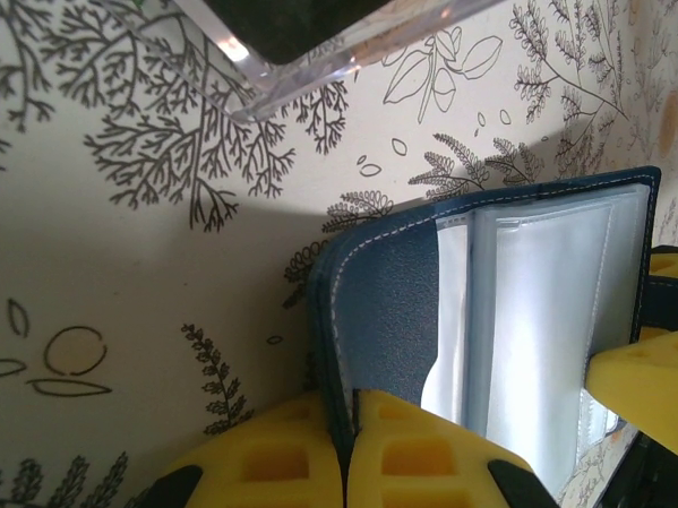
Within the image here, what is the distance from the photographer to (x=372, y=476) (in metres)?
0.060

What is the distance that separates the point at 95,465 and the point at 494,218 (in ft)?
0.310

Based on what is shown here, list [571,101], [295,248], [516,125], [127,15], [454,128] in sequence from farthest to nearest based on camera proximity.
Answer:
[571,101], [516,125], [454,128], [295,248], [127,15]

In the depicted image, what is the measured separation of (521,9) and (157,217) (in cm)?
11.6

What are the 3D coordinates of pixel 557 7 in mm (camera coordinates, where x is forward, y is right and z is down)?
(136, 68, -77)

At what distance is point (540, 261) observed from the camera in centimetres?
12.0

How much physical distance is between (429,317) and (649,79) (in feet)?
0.651

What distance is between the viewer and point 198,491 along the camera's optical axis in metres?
0.058

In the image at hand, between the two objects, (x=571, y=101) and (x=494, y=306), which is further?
(x=571, y=101)

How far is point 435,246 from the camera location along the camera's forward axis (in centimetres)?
10.5

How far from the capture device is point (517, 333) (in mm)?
120

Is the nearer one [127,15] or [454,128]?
[127,15]

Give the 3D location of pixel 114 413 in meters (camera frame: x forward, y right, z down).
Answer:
(0.065, -0.033, 0.024)

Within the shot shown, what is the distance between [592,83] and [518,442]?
13.4 cm

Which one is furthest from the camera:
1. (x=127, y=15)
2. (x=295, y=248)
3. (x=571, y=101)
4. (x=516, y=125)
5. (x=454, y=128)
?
(x=571, y=101)

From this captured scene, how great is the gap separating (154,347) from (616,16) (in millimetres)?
202

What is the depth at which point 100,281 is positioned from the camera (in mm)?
60

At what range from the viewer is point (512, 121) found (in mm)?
130

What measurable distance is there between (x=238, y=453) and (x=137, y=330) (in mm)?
25

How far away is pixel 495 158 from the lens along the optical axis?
12.7cm

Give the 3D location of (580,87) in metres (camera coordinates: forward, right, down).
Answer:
(0.160, 0.088, -0.061)

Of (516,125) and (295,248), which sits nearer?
(295,248)

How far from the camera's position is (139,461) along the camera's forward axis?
0.069m
